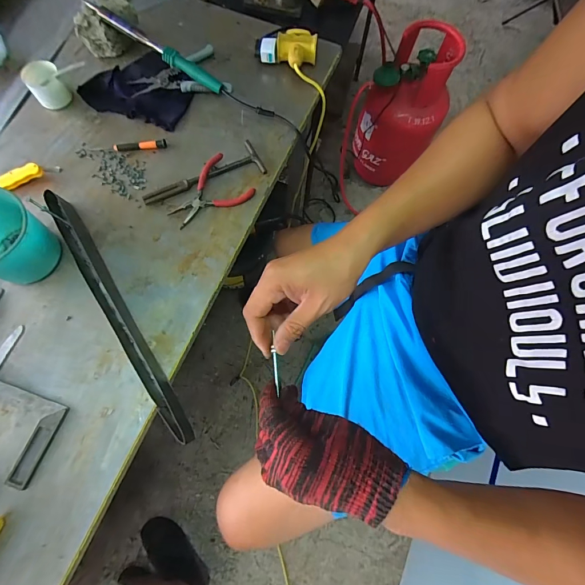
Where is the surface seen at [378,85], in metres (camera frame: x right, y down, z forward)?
(0.287, -0.689, 1.128)

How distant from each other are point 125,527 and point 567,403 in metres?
1.288

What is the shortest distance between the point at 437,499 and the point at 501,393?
0.108 metres

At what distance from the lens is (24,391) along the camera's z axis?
0.502m

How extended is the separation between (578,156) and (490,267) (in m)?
0.106

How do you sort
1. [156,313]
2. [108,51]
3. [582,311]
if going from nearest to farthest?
1. [582,311]
2. [156,313]
3. [108,51]

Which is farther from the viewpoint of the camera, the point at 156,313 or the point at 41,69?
the point at 41,69

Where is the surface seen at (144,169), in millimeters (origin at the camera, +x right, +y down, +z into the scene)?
(-276, -229, 633)

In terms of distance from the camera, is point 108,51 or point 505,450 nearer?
point 505,450

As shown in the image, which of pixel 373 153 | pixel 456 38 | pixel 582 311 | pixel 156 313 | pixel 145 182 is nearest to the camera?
pixel 582 311

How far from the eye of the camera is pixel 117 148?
63.9cm

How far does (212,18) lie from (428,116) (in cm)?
77.8

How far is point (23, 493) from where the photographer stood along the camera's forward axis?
46.3 centimetres

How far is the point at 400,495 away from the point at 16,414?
1.766ft

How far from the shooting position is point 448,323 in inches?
14.35

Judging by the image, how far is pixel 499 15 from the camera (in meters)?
2.009

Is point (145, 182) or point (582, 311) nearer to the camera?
point (582, 311)

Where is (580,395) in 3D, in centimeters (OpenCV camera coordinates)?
(20.1, 7.2, 23.6)

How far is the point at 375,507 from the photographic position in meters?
0.275

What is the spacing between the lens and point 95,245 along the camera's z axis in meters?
0.581

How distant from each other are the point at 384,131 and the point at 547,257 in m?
1.163

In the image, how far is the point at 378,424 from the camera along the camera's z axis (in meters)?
0.454

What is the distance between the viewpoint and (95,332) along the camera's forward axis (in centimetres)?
53.8
